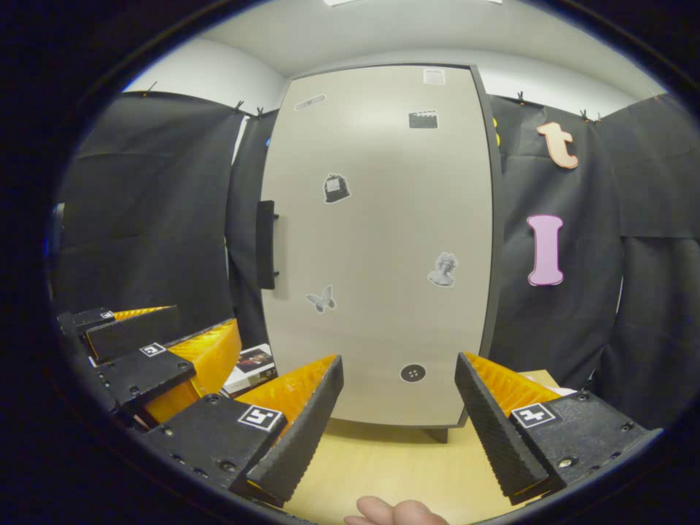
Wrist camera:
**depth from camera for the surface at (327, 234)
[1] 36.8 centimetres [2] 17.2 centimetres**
[1]

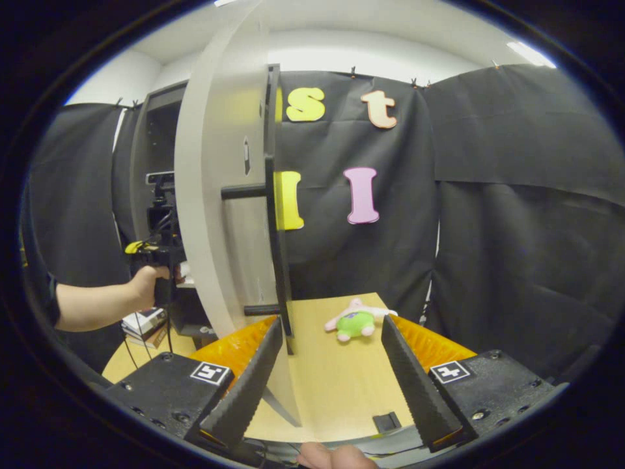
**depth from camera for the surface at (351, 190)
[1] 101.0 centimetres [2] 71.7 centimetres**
[1]

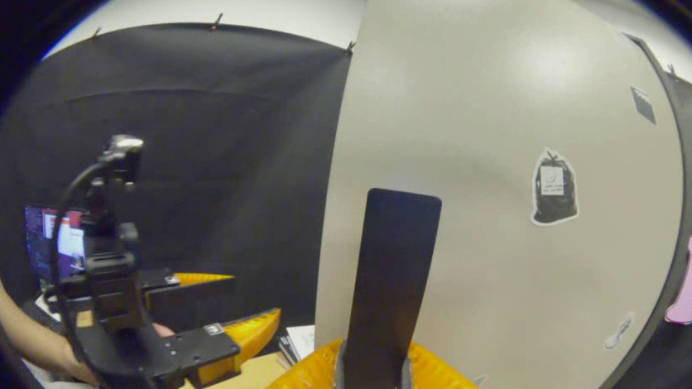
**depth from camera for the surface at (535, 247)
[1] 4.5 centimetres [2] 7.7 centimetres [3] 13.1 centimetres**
[3]

